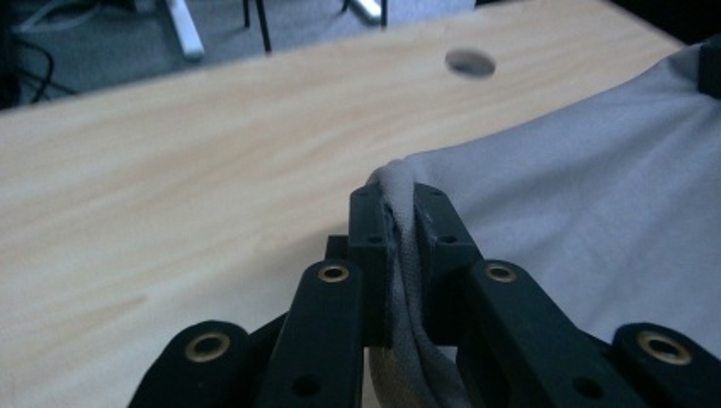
Of pixel (284, 94) and pixel (85, 31), the more distant from the viewpoint is pixel (85, 31).
The z-distance from the camera to pixel (196, 174) is 10.2 inches.
In this image, the depth of pixel (327, 189) is roughly 10.1 inches.
